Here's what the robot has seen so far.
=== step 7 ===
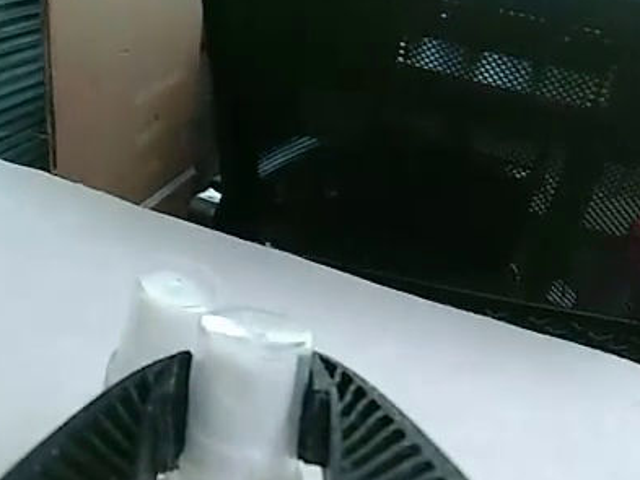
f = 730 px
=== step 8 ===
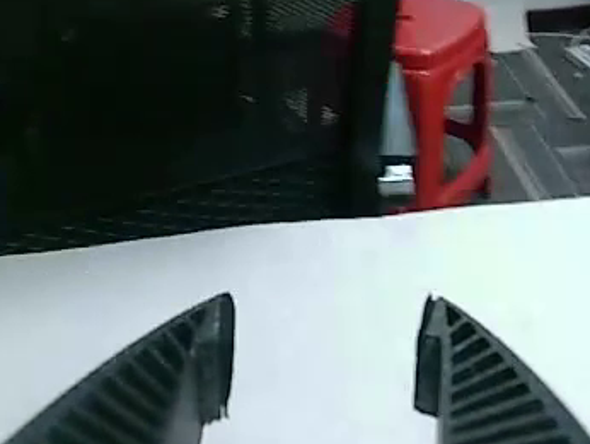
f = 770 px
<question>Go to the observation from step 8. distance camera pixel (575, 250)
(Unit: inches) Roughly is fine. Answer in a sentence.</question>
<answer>From the lens, pixel (575, 250) is about 18 inches away.</answer>
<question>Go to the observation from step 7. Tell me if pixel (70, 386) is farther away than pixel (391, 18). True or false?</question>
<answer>false</answer>
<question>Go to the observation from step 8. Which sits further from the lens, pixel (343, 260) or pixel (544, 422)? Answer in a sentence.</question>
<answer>Of pixel (544, 422) and pixel (343, 260), the more remote from the camera is pixel (343, 260).</answer>
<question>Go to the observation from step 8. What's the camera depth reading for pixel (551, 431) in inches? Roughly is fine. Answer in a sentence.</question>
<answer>Pixel (551, 431) is at a depth of 4 inches.</answer>
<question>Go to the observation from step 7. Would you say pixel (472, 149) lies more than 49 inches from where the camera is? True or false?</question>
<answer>false</answer>
